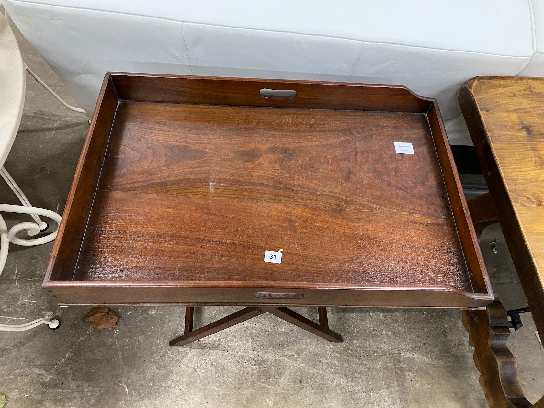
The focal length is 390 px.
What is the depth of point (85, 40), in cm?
85.5
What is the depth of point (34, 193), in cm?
123.5
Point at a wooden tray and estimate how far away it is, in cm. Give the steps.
Location: (262, 197)
Endpoints: (69, 193), (464, 207)
Size in pixels = √((464 − 69)² + (207 − 193)²) = 395 px
Physical size ≈ 79.4 cm
Depth = focal length × physical size / size in pixels = 390 × 79.4 / 395 = 78.4 cm
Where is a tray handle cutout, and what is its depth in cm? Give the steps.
Location: (278, 295)
Endpoints: (253, 294), (303, 296)
Size in pixels = √((303 − 253)² + (296 − 294)²) = 50 px
Physical size ≈ 8.8 cm
Depth = focal length × physical size / size in pixels = 390 × 8.8 / 50 = 68.6 cm
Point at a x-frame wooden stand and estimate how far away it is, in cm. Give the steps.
Location: (253, 314)
Endpoints: (171, 340), (328, 320)
Size in pixels = √((328 − 171)² + (340 − 320)²) = 158 px
Physical size ≈ 39.8 cm
Depth = focal length × physical size / size in pixels = 390 × 39.8 / 158 = 98.2 cm
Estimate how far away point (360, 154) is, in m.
0.856
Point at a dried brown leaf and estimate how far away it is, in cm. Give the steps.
Location: (100, 318)
Endpoints: (84, 316), (116, 320)
Size in pixels = √((116 − 84)² + (320 − 316)²) = 32 px
Physical size ≈ 8.9 cm
Depth = focal length × physical size / size in pixels = 390 × 8.9 / 32 = 108.5 cm
